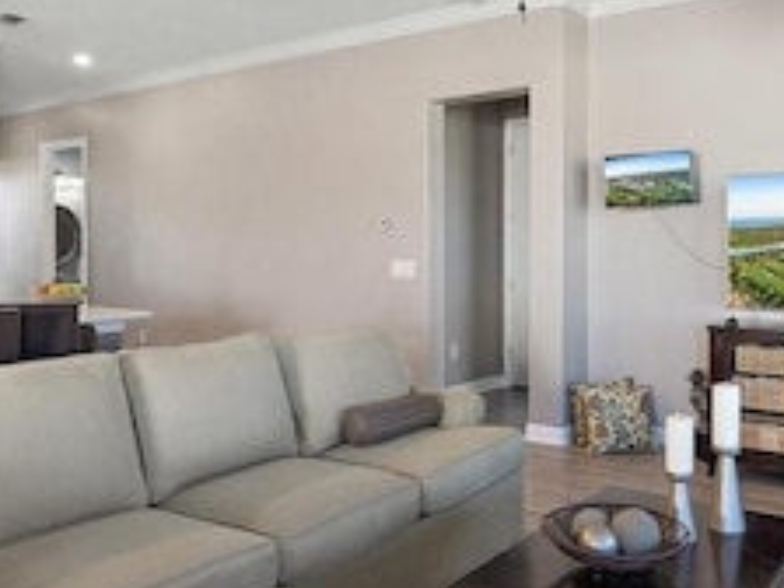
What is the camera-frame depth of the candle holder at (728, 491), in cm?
215.8
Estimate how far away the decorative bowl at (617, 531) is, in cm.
192.6
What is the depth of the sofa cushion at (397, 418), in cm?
306.6
